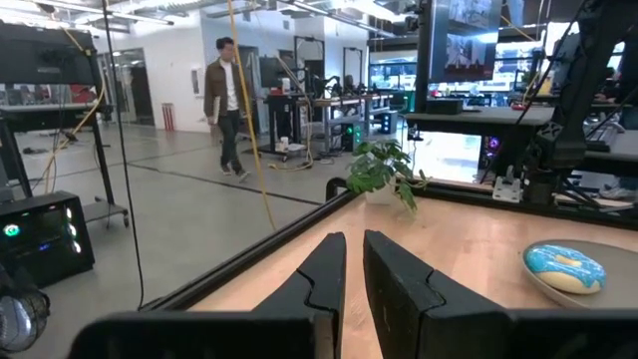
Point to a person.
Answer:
(227,100)

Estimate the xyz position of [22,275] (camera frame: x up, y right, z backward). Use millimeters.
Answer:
(-469, -1513, -1616)

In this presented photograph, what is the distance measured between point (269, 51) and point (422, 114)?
176.68 inches

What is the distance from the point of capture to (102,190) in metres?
3.173

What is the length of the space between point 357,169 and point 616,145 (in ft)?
2.921

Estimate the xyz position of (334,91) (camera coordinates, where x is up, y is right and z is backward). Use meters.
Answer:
(1.294, 0.180, -4.558)

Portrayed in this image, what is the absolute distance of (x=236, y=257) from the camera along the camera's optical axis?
46.6cm

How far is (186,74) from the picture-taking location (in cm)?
545.9

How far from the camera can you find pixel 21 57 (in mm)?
1941

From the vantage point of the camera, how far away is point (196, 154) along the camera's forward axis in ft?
16.240

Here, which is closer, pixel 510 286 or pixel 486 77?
pixel 510 286

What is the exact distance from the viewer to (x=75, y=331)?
149.1 centimetres

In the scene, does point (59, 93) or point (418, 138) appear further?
point (59, 93)

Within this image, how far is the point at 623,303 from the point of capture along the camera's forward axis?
0.373 meters

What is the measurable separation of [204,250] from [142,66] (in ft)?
15.249

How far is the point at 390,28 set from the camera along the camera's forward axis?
4884 mm

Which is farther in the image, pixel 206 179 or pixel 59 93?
pixel 206 179

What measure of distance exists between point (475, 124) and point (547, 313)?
4.088ft
